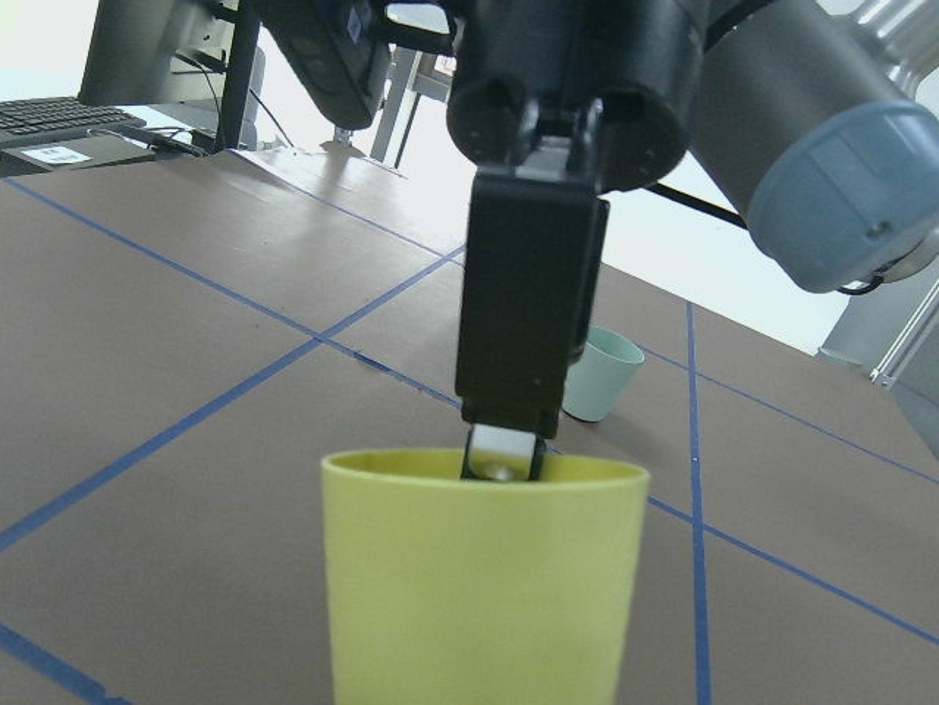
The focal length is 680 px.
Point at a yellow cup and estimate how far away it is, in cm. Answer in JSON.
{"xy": [480, 594], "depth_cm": 14.6}
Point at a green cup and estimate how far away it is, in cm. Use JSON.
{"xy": [611, 360], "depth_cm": 69.8}
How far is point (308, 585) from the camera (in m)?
0.41
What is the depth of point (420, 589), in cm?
14.7
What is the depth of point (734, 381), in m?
1.03
